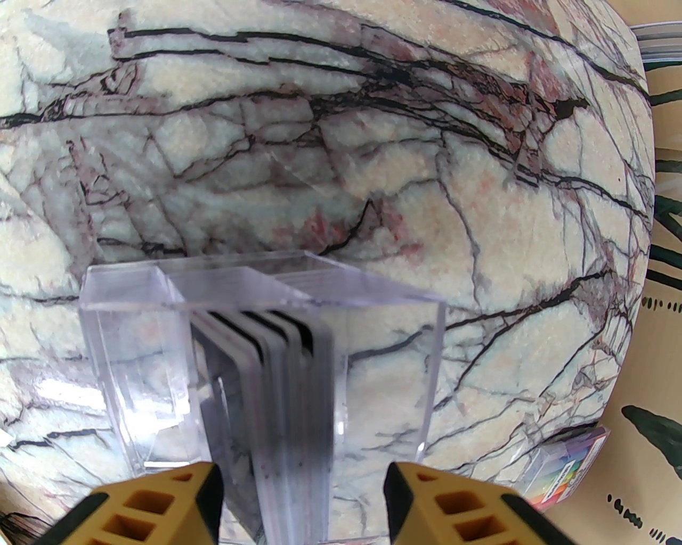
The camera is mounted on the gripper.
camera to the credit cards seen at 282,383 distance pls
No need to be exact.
Its depth is about 8 centimetres.
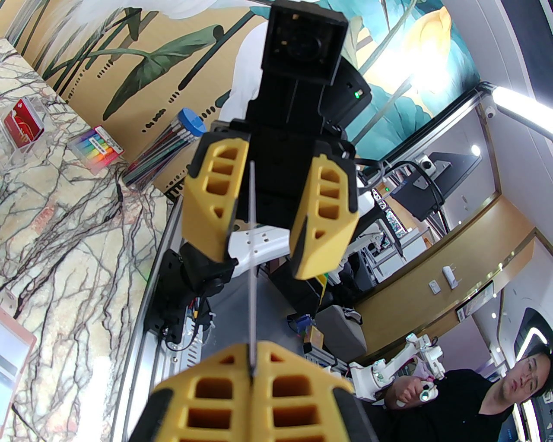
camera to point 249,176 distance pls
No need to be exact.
Its depth is about 18 centimetres.
